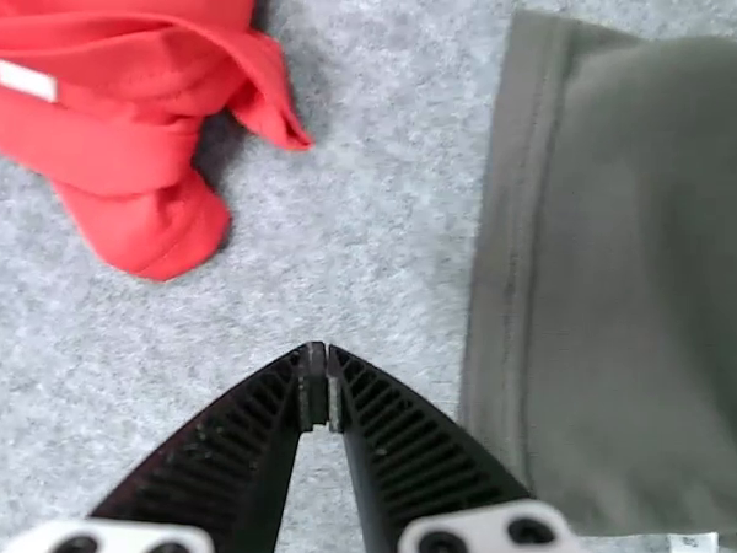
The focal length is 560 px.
<question>Tell me the distance from the camera to the spot at (50,208). (Unit: m) No need to be exact. Just the number.</question>
<answer>0.19</answer>
<question>Is the spot at (616,235) in excess of 0.4 m from the lens? Yes or no?</question>
<answer>no</answer>
<question>Is it the case that the spot at (419,210) is closer to the camera than the spot at (63,456)? Yes or no?</question>
<answer>yes</answer>
<question>Is the distance from the camera to the spot at (176,524) greater than the distance to the spot at (116,135)? Yes or no?</question>
<answer>no</answer>
<question>Say the depth of the spot at (375,209). (Unit: m) No need to be exact. Just the number.</question>
<answer>0.18</answer>
